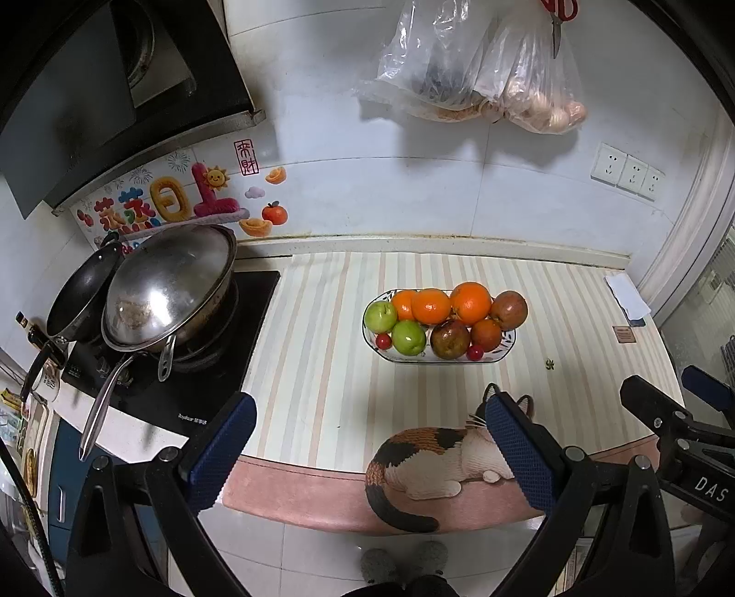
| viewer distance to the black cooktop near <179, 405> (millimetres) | 419 |
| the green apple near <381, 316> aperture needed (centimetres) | 5.4 |
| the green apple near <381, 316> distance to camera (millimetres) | 447 |
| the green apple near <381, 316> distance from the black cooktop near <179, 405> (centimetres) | 40.9 |
